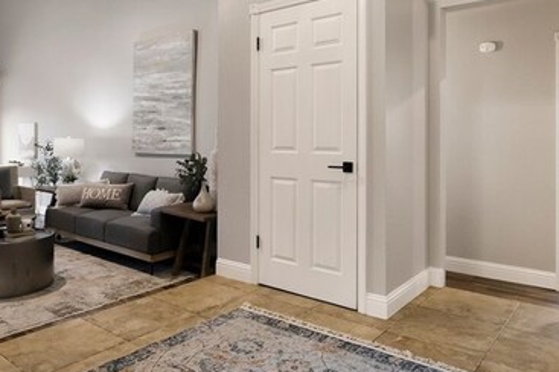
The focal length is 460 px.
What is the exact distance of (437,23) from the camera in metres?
3.57

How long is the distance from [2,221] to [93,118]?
11.2ft

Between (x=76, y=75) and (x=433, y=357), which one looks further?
(x=76, y=75)

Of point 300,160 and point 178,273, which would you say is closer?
point 300,160

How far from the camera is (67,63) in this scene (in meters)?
7.38

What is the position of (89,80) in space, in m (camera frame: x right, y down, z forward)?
(-3.04, -1.69, 7.01)

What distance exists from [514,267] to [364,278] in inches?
65.9

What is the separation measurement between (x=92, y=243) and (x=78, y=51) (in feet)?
12.5

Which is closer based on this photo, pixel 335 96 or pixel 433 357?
pixel 433 357

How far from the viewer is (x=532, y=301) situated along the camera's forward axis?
363 cm

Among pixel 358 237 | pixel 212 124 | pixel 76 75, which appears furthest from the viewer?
pixel 76 75

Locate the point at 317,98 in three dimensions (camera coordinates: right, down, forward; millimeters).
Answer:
(269, -644, 3309)

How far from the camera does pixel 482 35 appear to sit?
4.08 metres

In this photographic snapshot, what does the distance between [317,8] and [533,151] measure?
221 cm

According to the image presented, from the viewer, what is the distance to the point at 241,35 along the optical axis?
3712mm

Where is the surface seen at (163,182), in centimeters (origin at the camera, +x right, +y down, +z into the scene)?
(-140, -6, 545)

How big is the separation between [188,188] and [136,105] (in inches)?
83.2

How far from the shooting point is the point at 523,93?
12.9 ft

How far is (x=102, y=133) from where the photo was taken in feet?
22.4

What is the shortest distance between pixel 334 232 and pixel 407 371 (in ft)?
3.51

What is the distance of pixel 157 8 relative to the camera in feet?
19.4

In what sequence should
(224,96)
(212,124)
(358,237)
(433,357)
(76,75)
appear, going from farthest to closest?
(76,75), (212,124), (224,96), (358,237), (433,357)

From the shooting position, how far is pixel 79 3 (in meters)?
7.07
